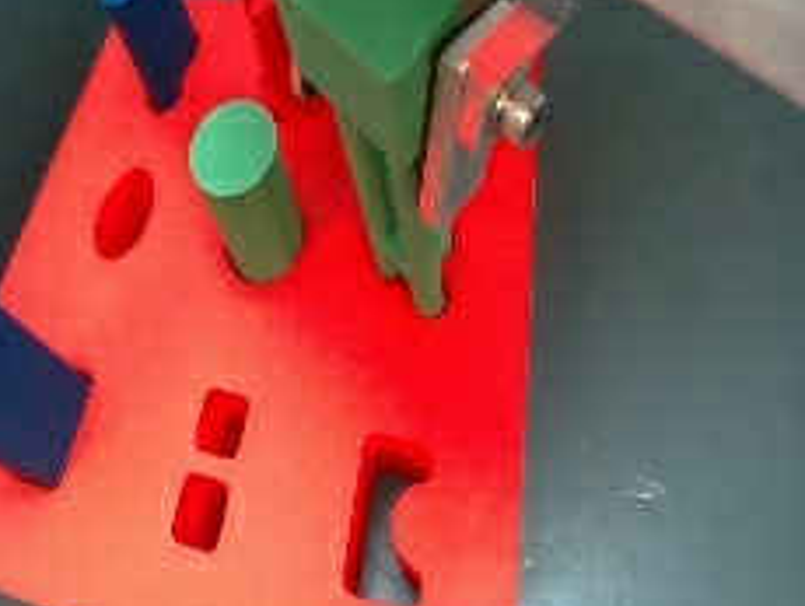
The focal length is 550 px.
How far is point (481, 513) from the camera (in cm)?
18.7
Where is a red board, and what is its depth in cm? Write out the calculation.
Position in the image: (208, 509)
Opposite edges: (16, 256), (521, 453)
Apparent size = √((521 − 16)² + (453 − 256)²) = 542 px
Actual size ≈ 22.5 cm
Depth = focal length × actual size ÷ apparent size = 550 × 22.5 ÷ 542 = 22.8 cm
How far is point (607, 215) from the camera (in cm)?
28.1
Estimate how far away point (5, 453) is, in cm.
18.4
